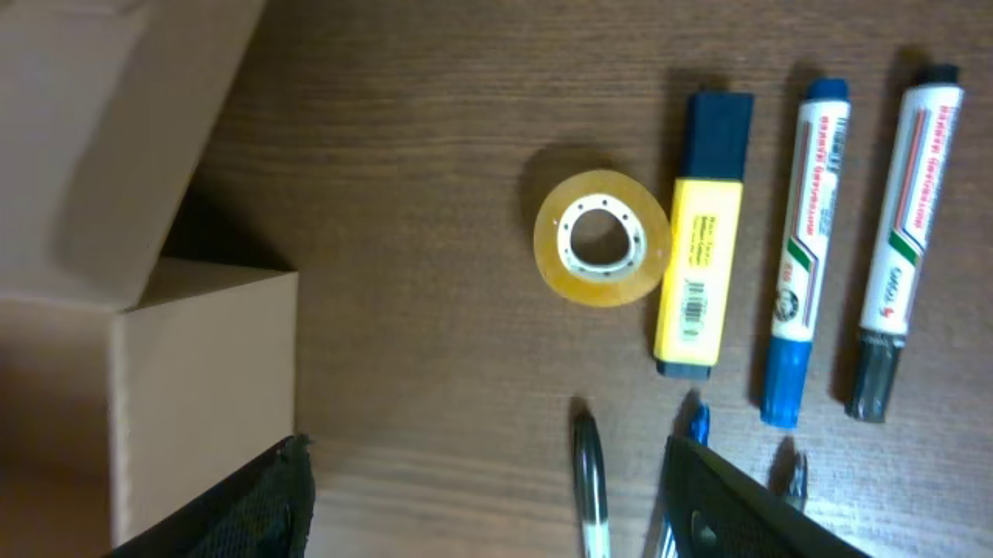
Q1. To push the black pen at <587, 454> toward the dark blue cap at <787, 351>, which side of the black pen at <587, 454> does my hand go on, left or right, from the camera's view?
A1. Left

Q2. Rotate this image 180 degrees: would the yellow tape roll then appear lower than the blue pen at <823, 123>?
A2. No

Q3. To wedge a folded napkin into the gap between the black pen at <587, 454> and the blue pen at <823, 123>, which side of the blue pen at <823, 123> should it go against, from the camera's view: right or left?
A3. Left

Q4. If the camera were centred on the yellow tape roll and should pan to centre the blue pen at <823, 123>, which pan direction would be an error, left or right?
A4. Left

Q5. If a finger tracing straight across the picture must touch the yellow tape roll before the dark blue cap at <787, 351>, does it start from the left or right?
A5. Left

